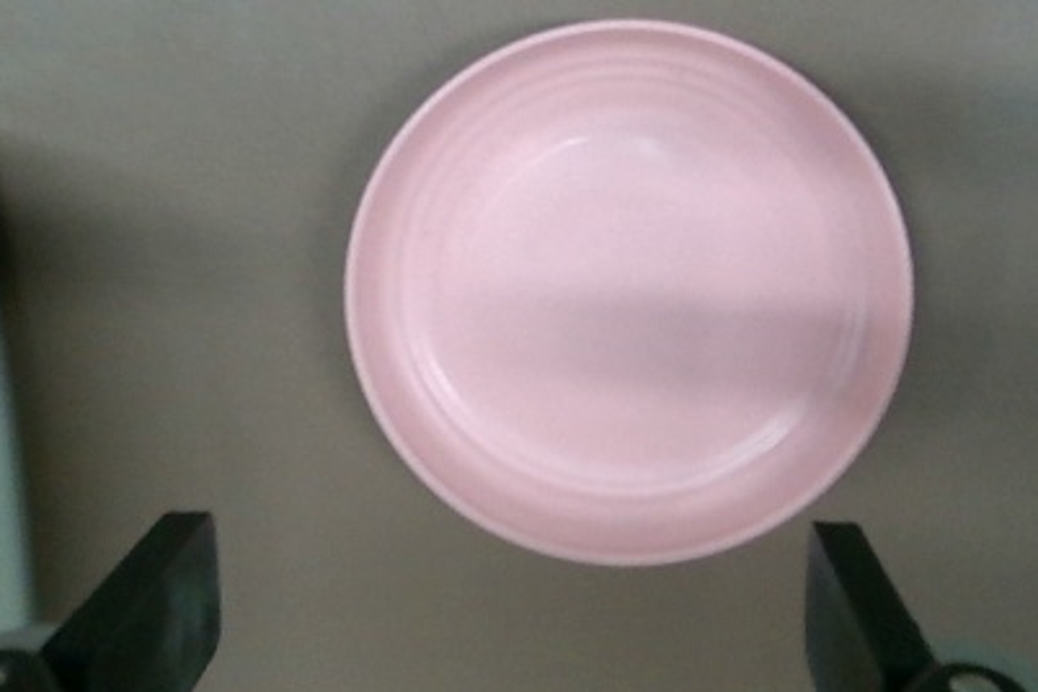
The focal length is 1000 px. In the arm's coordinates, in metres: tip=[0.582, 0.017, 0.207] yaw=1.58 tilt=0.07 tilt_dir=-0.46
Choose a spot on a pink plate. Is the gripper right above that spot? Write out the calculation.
Pink plate: at (628, 277)
Where the gripper would land: (568, 275)
Error right in the picture ≈ 0.023 m
Error up in the picture ≈ -0.001 m
Picture right, in the arm's axes = (cos(yaw), sin(yaw)) = (cos(1.58), sin(1.58)) = (-0.009, 1.000)
Picture up, in the arm's axes = (-sin(yaw), cos(yaw)) = (-1.000, -0.009)
Move = error right × picture right + error up × picture up = 0.023 × (-0.009, 1.000) + (-0.001) × (-1.000, -0.009) = (0.001, 0.023) m
New position = tip + move = (0.582, 0.017) + (0.001, 0.023) = (0.583, 0.040) m
Distance to move = √(0.001² + 0.023²) = 0.023 m
Lined up (within 0.02 m)? 0.023 ≥ 0.02, so no
